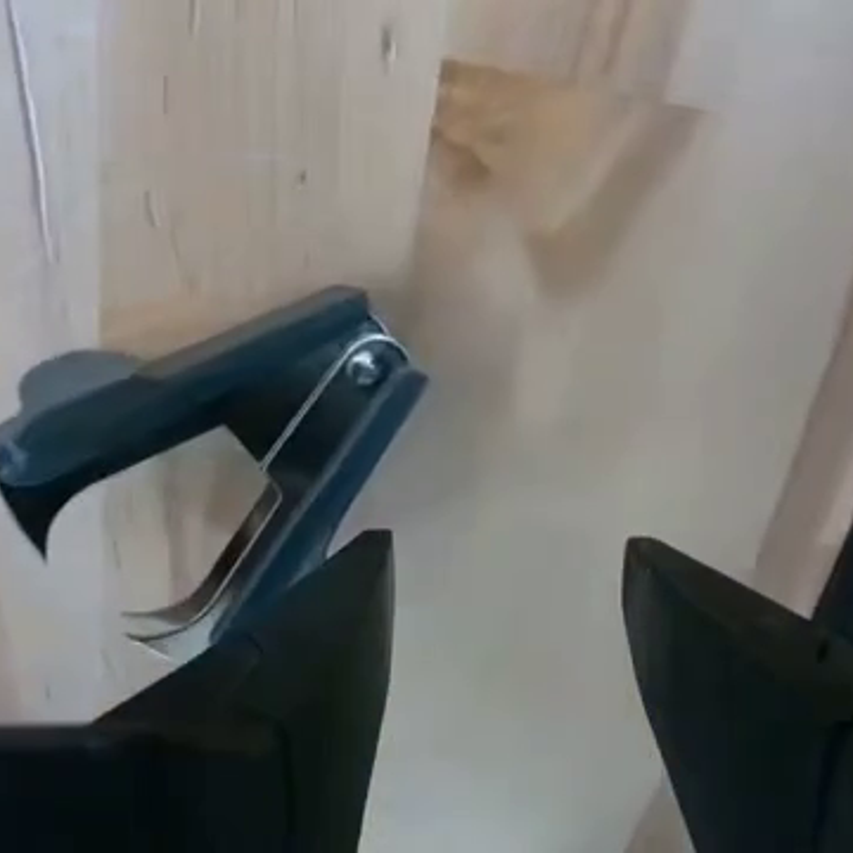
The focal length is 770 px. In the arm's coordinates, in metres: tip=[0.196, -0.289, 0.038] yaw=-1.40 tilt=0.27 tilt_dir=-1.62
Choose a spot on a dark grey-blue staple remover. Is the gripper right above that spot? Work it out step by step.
Dark grey-blue staple remover: pixel (304, 377)
Where the gripper would land: (454, 478)
Gap right in the picture ≈ -0.025 m
Gap up in the picture ≈ 0.024 m
Picture right, in the arm's axes = (cos(yaw), sin(yaw)) = (cos(-1.40), sin(-1.40)) = (0.170, -0.985)
Picture up, in the arm's axes = (-sin(yaw), cos(yaw)) = (0.985, 0.170)
Move = gap right × picture right + gap up × picture up = -0.025 × (0.170, -0.985) + 0.024 × (0.985, 0.170) = (0.019, 0.029) m
Goal = tip + move = (0.196, -0.289) + (0.019, 0.029) = (0.215, -0.260) m
Distance to move = √(0.019² + 0.029²) = 0.035 m
Lined up (within 0.02 m)? 0.035 ≥ 0.02, so no
